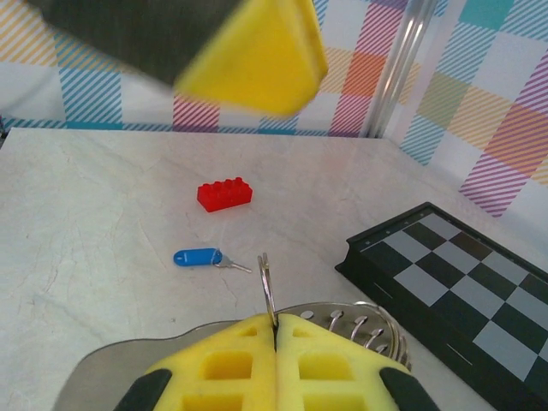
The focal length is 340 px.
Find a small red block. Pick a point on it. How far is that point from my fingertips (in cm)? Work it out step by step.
Where the fingertips would meet: at (275, 333), depth ≈ 9.3 cm
Small red block: at (224, 193), depth ≈ 41.8 cm
Forward = object depth - fingertip depth = 41.8 - 9.3 = 32.5 cm
Right of the fingertips ≈ -5.8 cm
Down from the fingertips ≈ -5.1 cm
Total distance = √(forward² + right² + down²) = √(32.5² + (-5.8)² + (-5.1)²) = 33.4 cm
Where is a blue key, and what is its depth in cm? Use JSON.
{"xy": [199, 257], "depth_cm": 33.7}
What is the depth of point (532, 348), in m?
0.280
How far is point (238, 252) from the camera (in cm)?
36.5
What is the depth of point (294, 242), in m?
0.397
